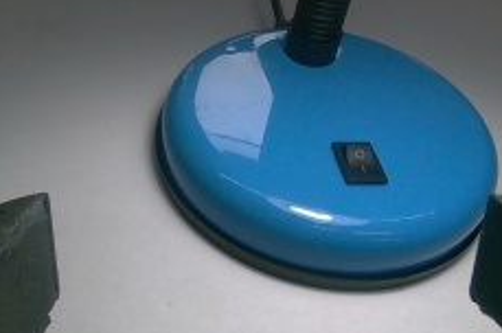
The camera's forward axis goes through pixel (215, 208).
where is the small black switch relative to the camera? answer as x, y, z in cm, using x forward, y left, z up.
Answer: (16.9, -5.2, 1.4)
